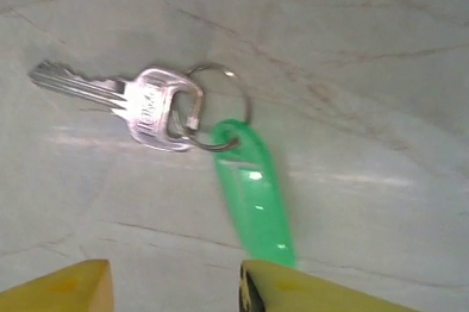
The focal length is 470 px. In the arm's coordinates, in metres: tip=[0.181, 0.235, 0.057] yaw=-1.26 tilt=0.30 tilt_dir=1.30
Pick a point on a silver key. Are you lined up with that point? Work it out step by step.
Silver key: pixel (137, 101)
Where the gripper would land: (214, 182)
Error right in the image ≈ -0.022 m
Error up in the image ≈ 0.023 m
Image right, in the arm's axes = (cos(yaw), sin(yaw)) = (cos(-1.26), sin(-1.26)) = (0.306, -0.952)
Image up, in the arm's axes = (-sin(yaw), cos(yaw)) = (0.952, 0.306)
Move = error right × image right + error up × image up = -0.022 × (0.306, -0.952) + 0.023 × (0.952, 0.306) = (0.015, 0.028) m
Goal = tip + move = (0.181, 0.235) + (0.015, 0.028) = (0.196, 0.263) m
Distance to move = √(0.015² + 0.028²) = 0.032 m
Lined up (within 0.02 m)? 0.032 ≥ 0.02, so no
